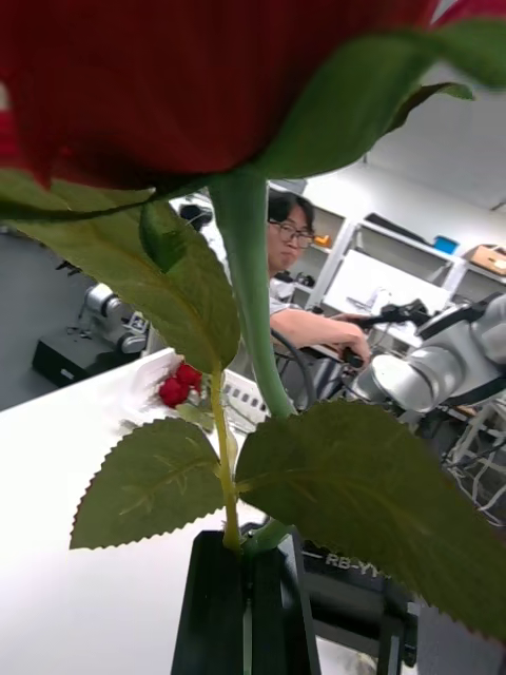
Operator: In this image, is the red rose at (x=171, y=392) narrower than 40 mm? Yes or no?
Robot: No.
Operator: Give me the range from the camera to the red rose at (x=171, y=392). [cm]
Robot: Approximately 91.2 cm.
